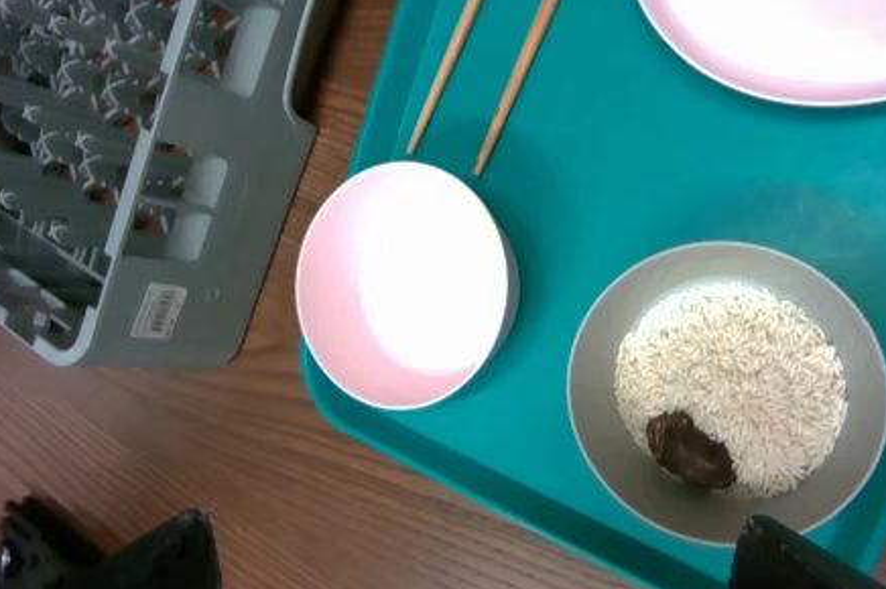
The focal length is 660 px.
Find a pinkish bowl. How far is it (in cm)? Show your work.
Location: (407, 271)
Opposite edges: (324, 207), (482, 365)
Size in pixels = √((482 − 324)² + (365 − 207)²) = 223 px
Physical size ≈ 11.5 cm
Depth = focal length × physical size ÷ size in pixels = 660 × 11.5 ÷ 223 = 34.0 cm
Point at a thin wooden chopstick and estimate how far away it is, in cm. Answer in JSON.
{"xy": [539, 37], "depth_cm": 33.6}
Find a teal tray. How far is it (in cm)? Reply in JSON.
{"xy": [651, 161], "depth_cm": 31.4}
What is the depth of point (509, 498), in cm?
33.6
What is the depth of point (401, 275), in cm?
36.0
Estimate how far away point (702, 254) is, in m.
0.273
